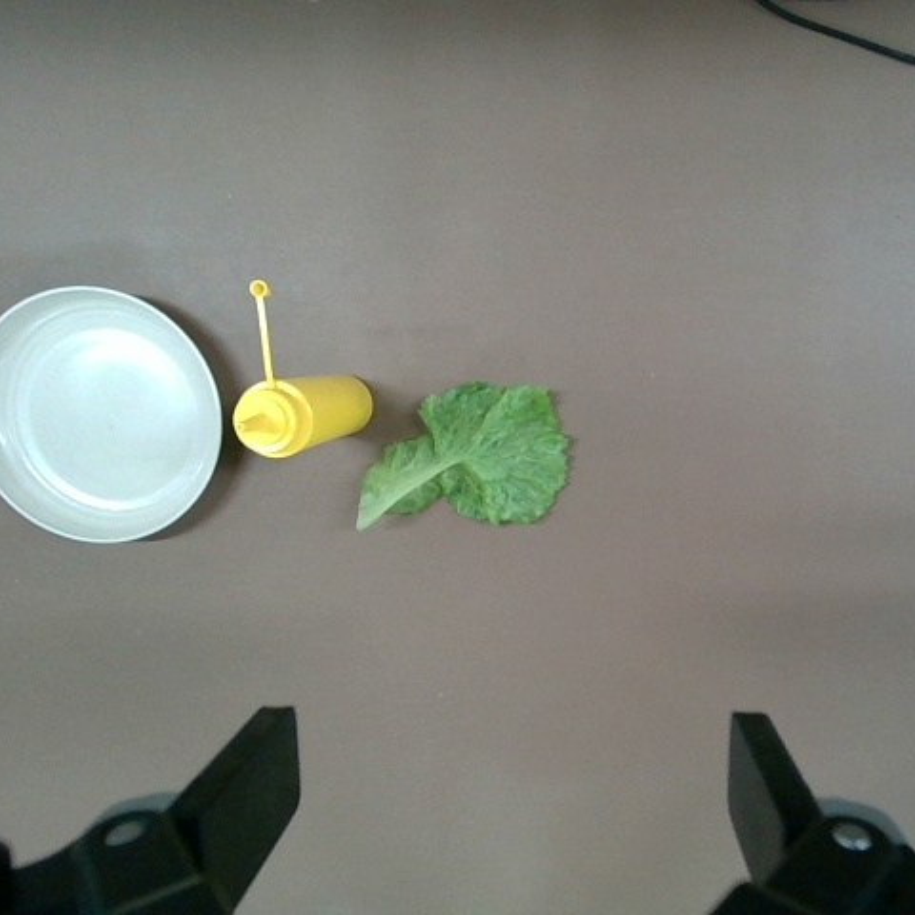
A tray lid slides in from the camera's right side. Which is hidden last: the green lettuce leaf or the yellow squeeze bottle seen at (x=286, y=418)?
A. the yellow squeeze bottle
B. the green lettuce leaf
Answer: A.
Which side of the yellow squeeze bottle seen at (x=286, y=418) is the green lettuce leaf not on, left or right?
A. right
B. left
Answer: B.
